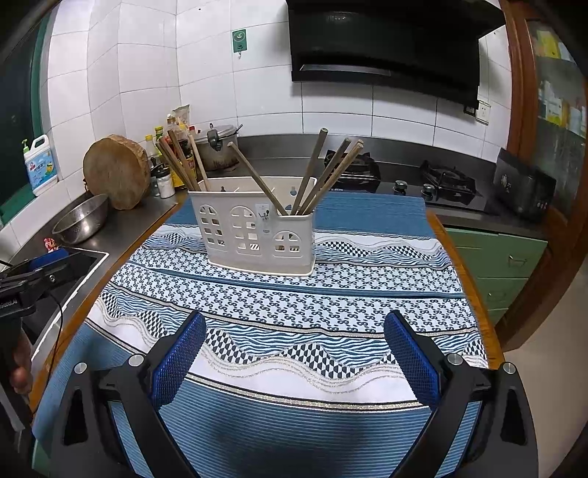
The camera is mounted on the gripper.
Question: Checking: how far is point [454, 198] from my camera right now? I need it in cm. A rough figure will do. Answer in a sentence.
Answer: I'd say 66 centimetres.

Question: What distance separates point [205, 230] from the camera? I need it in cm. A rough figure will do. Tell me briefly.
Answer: 36 centimetres or so.

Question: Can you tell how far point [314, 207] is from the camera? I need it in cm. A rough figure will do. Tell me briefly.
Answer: About 30 centimetres.

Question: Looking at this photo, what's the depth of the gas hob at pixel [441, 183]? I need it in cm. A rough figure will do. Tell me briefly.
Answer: Depth: 72 centimetres.

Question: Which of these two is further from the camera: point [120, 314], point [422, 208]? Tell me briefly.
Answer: Farther: point [422, 208]

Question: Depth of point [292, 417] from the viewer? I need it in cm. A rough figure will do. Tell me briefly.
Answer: 19 centimetres or so.

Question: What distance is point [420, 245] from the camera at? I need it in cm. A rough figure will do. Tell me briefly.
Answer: Somewhere near 41 centimetres.

